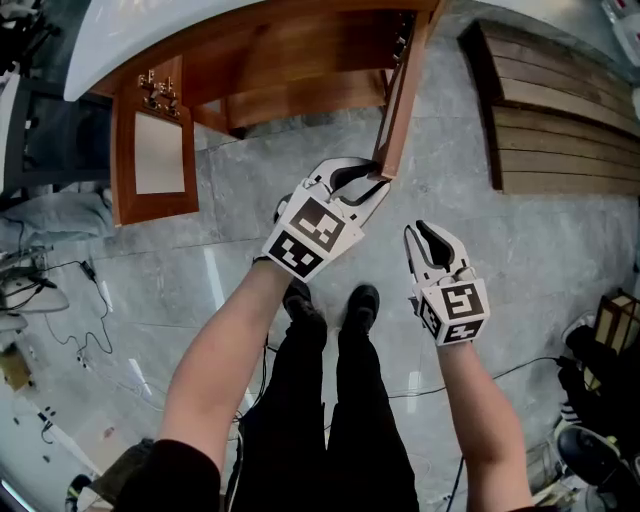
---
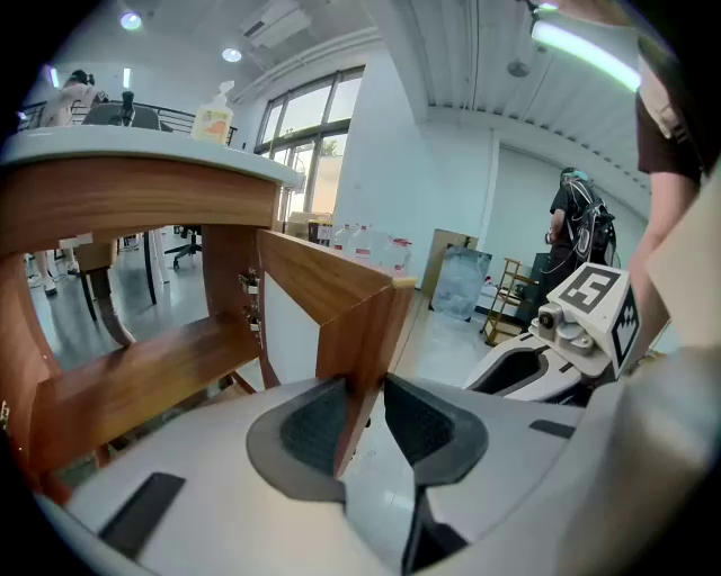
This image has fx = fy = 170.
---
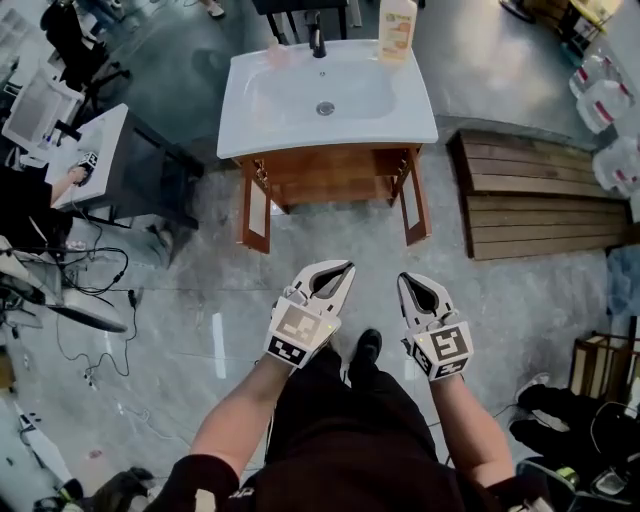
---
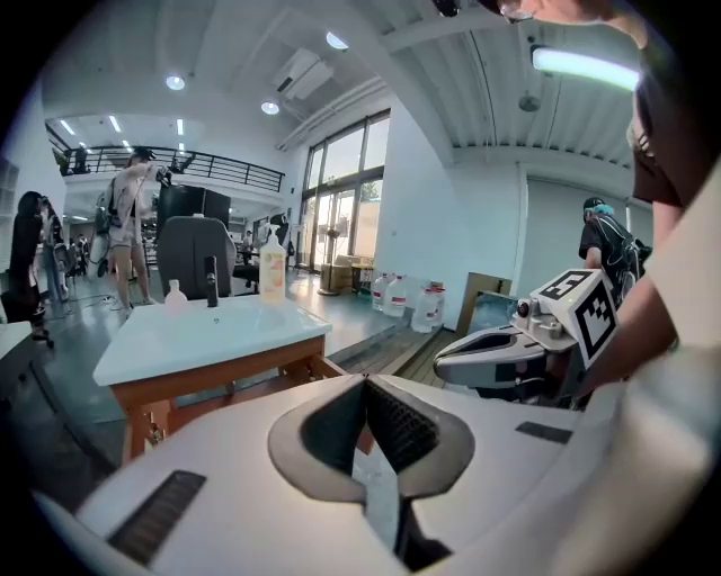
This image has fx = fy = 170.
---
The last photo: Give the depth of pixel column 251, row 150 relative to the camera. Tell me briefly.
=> 4.10 meters or so.
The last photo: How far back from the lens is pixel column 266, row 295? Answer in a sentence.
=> That's 0.64 meters.
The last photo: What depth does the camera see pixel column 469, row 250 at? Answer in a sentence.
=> It's 2.18 meters away.
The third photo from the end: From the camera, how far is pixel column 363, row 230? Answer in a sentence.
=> The camera is 1.92 meters from pixel column 363, row 230.
